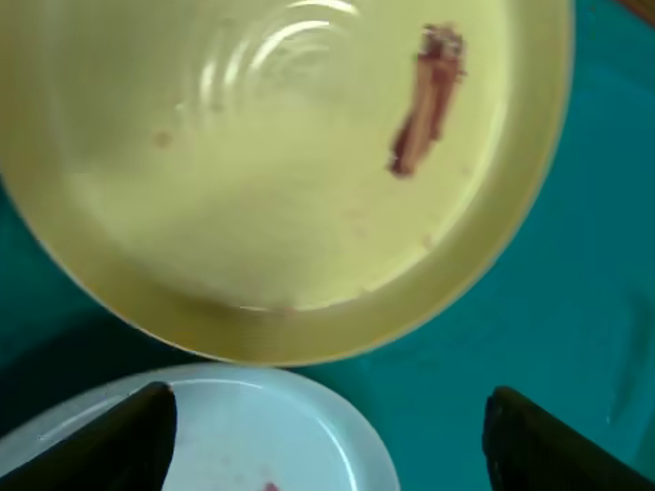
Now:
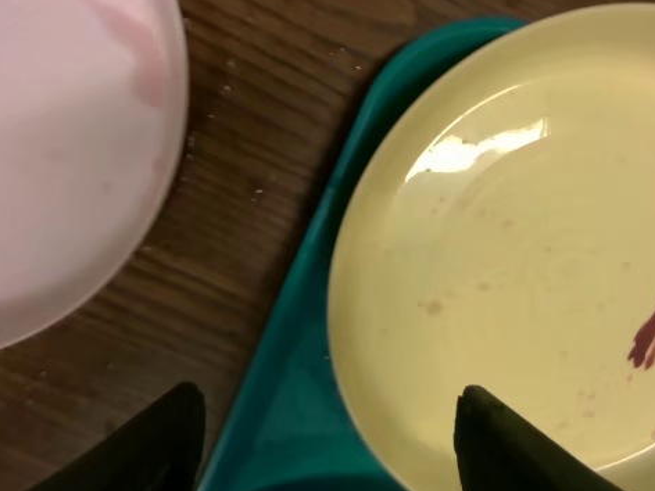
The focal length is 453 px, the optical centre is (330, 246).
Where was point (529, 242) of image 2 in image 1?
[259, 47]
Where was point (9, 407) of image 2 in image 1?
out of view
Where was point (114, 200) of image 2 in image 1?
out of view
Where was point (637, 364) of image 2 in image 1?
[398, 175]
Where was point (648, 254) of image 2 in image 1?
[392, 54]
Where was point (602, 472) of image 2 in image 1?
[382, 288]
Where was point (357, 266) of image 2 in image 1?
[33, 90]
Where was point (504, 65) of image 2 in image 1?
out of view
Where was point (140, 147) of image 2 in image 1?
out of view
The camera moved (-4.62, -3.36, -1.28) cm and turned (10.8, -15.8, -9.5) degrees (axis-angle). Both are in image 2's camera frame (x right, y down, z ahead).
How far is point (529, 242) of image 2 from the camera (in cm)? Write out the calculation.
Same point in image 1: (259, 47)
Lens distortion: small
Without the rotation = (259, 47) rotated by (-10.8, 15.8, 9.5) degrees = (410, 143)
Shift in x = 410 - 529 = -119 px
Pixels from centre = 410 - 330 = 80 px
Depth = (focal length * move right - pixels from centre * move ahead) / shift = (453 * (-4.62) - 80 * (-1.28)) / (-119) = (-2092.86 - (-102.4)) / (-119) = -1990.46 / (-119) = 16.7 cm
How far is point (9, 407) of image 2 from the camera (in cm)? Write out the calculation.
Same point in image 1: out of view, so can't triangulate
Estimated depth: about 16.8 cm
